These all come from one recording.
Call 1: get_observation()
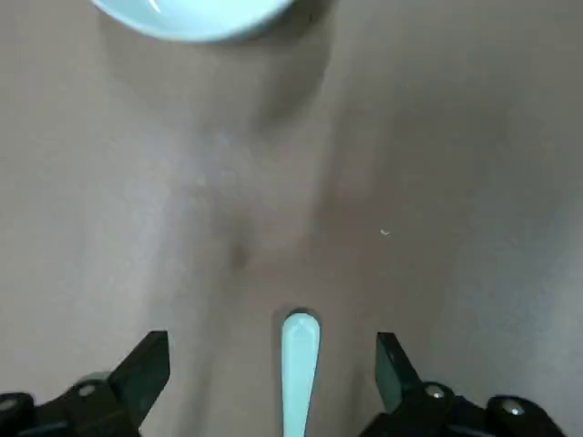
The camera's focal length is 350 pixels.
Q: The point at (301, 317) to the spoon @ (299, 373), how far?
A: approx 3.5 cm
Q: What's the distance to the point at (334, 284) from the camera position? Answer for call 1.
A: I'd estimate 20.3 cm.
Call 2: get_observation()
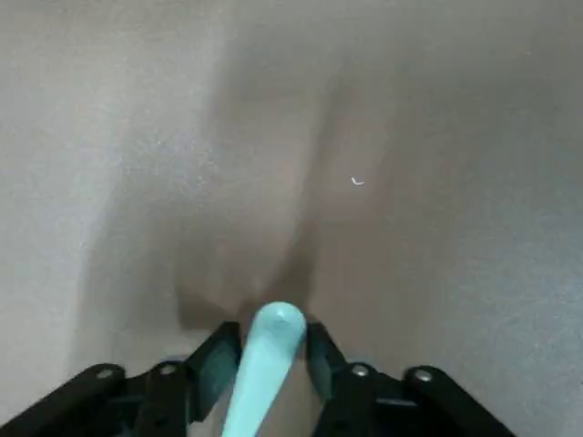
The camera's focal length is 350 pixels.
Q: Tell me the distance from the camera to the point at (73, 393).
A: It's 9.6 cm away.
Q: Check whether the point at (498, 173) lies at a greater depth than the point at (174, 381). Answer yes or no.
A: yes
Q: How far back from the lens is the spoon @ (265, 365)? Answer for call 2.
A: Around 13.4 cm.
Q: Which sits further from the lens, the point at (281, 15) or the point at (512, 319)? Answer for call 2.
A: The point at (512, 319) is the farther one.
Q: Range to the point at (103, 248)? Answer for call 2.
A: Approximately 14.0 cm.
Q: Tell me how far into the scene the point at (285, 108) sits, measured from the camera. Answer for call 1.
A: Maybe 18.5 cm.
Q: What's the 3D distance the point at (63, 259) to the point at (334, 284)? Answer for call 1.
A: Just about 15.6 cm.
